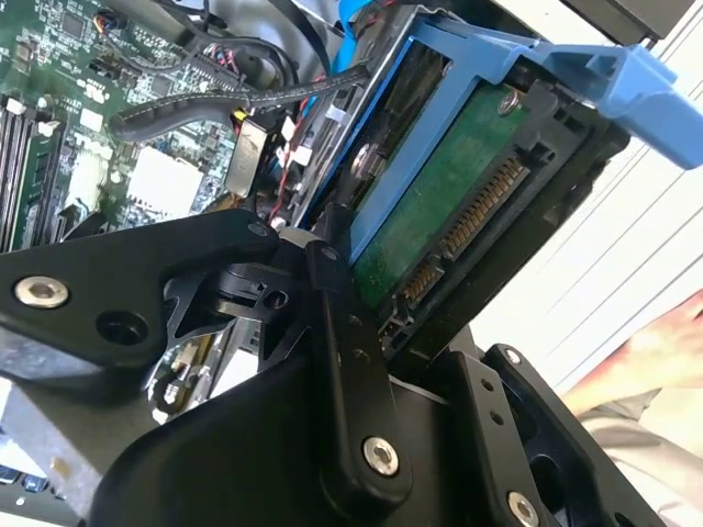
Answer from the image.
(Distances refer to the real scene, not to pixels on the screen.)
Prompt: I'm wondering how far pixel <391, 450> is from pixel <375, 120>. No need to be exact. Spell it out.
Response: One hundred thirty-nine millimetres.

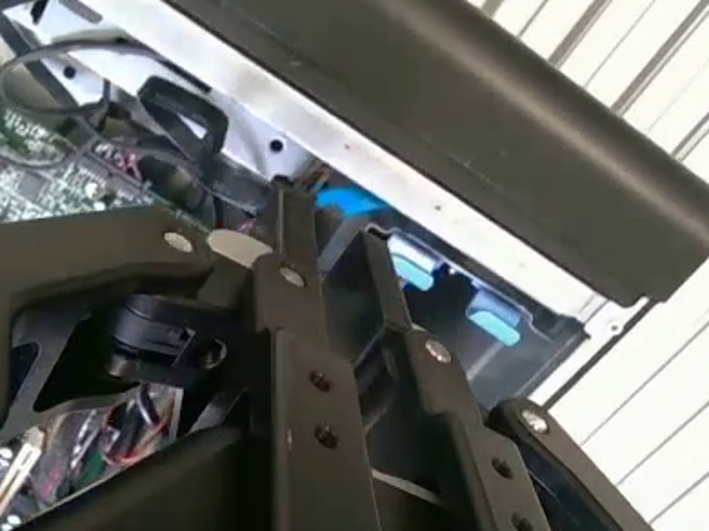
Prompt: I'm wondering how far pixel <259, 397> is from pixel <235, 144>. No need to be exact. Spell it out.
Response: One hundred sixty-nine millimetres.

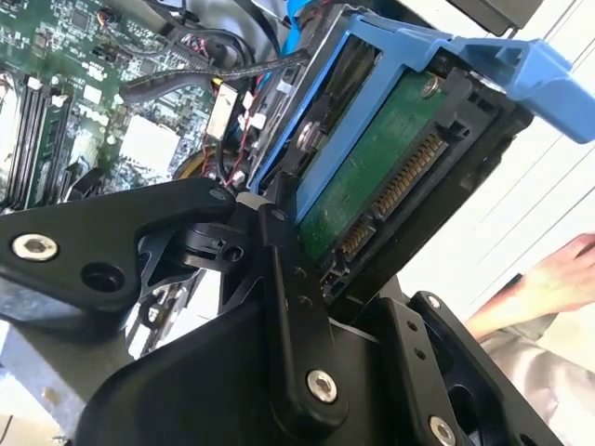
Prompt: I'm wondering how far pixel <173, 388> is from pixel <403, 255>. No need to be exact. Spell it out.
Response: Sixty-nine millimetres.

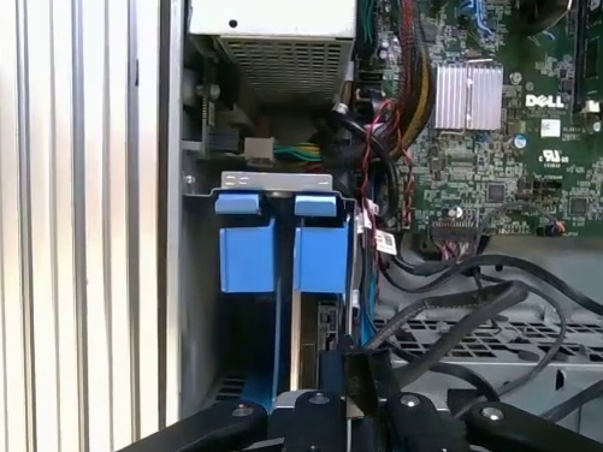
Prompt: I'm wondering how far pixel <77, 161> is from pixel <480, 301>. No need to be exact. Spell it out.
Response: Three hundred one millimetres.

